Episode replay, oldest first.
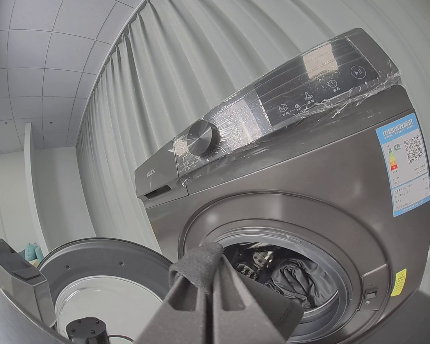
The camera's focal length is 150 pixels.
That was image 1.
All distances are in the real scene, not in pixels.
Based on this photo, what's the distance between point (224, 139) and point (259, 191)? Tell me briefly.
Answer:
Straight line: 95 millimeters.
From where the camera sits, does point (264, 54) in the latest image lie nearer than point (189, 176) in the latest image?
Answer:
no
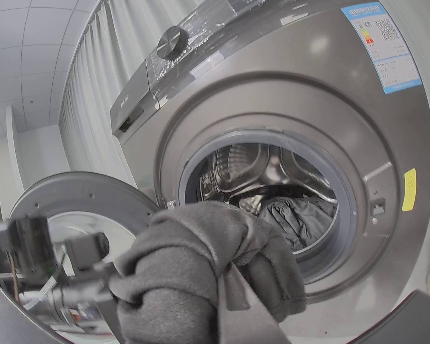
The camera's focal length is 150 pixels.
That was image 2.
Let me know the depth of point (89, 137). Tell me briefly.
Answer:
About 1645 millimeters.
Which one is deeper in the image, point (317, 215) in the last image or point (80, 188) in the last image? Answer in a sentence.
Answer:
It's point (317, 215) in the last image.
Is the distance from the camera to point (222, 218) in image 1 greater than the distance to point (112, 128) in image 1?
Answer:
no
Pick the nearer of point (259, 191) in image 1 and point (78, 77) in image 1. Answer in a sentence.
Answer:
I'd say point (259, 191) in image 1.
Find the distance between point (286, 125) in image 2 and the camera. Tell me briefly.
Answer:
181 millimeters.
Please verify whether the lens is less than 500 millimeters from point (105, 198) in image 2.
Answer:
yes
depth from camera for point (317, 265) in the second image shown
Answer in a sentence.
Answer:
The camera is 214 millimeters from point (317, 265) in the second image shown.
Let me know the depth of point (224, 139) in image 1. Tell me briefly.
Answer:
Depth: 231 millimeters.
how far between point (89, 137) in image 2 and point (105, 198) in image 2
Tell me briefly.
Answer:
About 2100 millimeters, straight-line.
